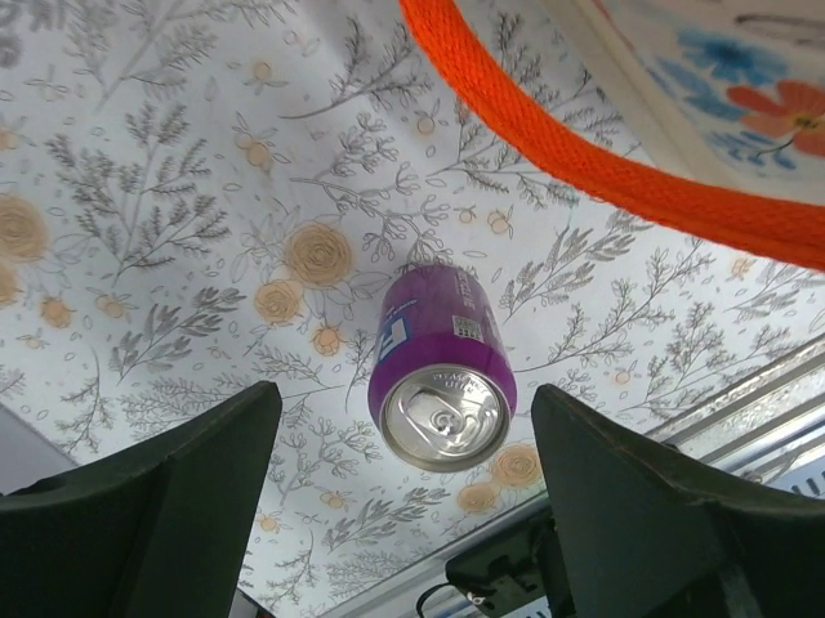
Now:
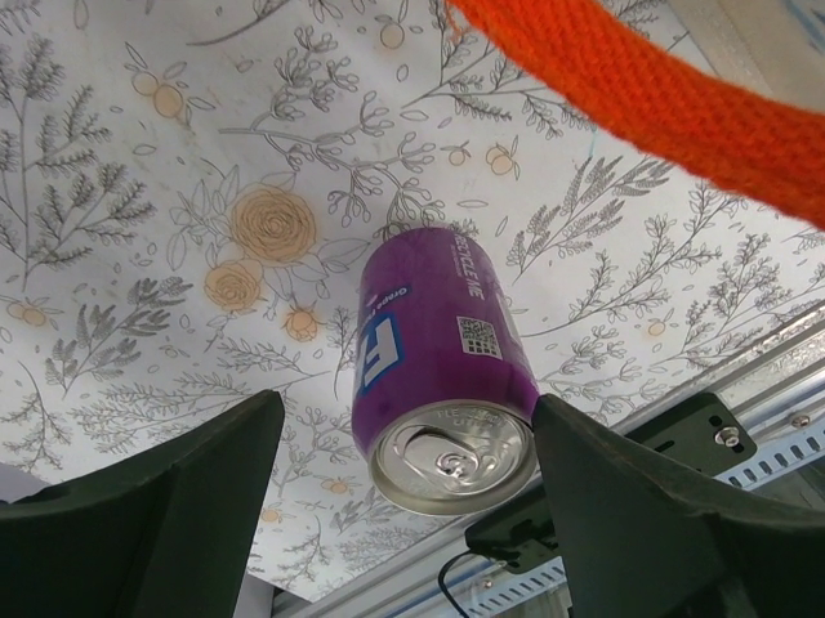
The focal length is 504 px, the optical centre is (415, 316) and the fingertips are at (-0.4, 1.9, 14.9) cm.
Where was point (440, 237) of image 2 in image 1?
[446, 272]
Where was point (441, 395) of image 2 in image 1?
[436, 359]
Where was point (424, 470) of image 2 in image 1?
[421, 426]
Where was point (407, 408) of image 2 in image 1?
[411, 370]
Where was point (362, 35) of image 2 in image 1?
[404, 122]
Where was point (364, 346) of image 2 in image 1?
[380, 338]
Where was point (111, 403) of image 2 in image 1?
[155, 394]
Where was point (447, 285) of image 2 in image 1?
[448, 297]
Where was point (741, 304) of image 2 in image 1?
[694, 363]
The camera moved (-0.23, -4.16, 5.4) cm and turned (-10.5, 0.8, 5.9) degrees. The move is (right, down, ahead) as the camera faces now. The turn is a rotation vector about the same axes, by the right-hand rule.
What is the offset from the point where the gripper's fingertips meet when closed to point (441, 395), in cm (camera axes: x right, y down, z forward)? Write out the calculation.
Match in image 1: (436, 359)
Lens distortion: small
Without the rotation = (436, 359) rotated by (10.5, -0.8, -5.9) degrees = (429, 265)
Parallax in y = 265 - 395 = -130 px
Pixels from centre = 265 - 316 = -51 px
Depth = (focal length * move down - pixels from centre * move ahead) / parallax = (504 * (-4.16) - (-51) * 5.4) / (-130) = (-2096.64 - (-275.4)) / (-130) = -1821.24 / (-130) = 14.0 cm
Right of the camera = (x - centre x) * depth / focal length = (441 - 415) * 14.0 / 504 = 0.7 cm
Down from the camera = (y - centre y) * depth / focal length = (395 - 316) * 14.0 / 504 = 2.2 cm
From the fingertips = (right, down, depth) - fingertips = (0.7, 2.2, 14.0) - (-0.4, 1.9, 14.9) = (1.1, 0.3, -0.9) cm
Between the fingers? yes
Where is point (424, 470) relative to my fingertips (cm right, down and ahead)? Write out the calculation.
Match in image 1: (421, 426)
Lens distortion: small
Without the rotation = (421, 426) rotated by (10.5, -0.8, -5.9) degrees = (420, 331)
Parallax in y = 331 - 470 = -139 px
Pixels from centre = 331 - 316 = 15 px
Depth = (focal length * move down - pixels from centre * move ahead) / parallax = (504 * (-4.16) - 15 * 5.4) / (-139) = (-2096.64 - 81) / (-139) = -2177.64 / (-139) = 15.7 cm
Right of the camera = (x - centre x) * depth / focal length = (424 - 415) * 15.7 / 504 = 0.3 cm
Down from the camera = (y - centre y) * depth / focal length = (470 - 316) * 15.7 / 504 = 4.8 cm
From the fingertips = (right, down, depth) - fingertips = (0.3, 4.8, 15.7) - (-0.4, 1.9, 14.9) = (0.7, 2.9, 0.8) cm
Between the fingers? no
